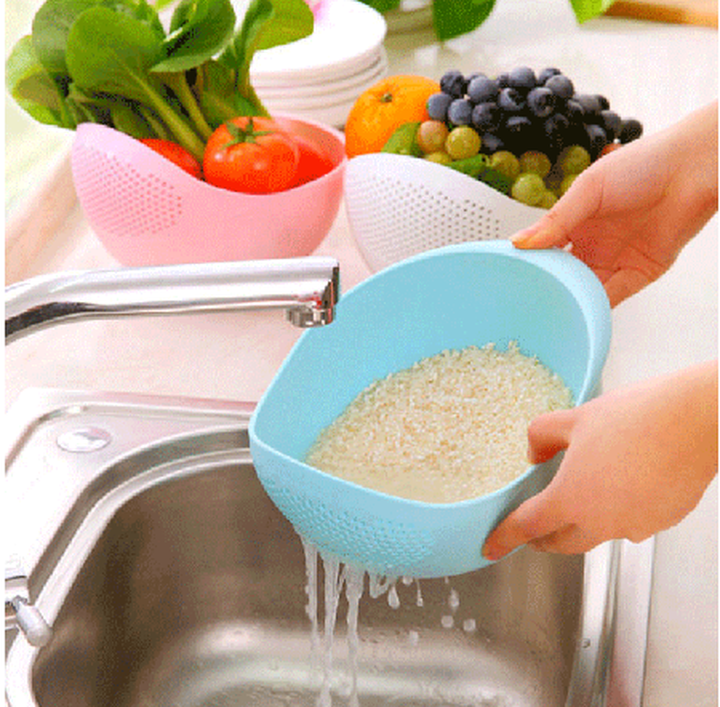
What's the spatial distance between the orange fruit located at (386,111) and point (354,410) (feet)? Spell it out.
One foot.

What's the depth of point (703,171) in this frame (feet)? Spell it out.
Four feet.

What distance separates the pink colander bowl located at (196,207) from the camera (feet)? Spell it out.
Four feet.

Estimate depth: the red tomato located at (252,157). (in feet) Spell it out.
Four feet.

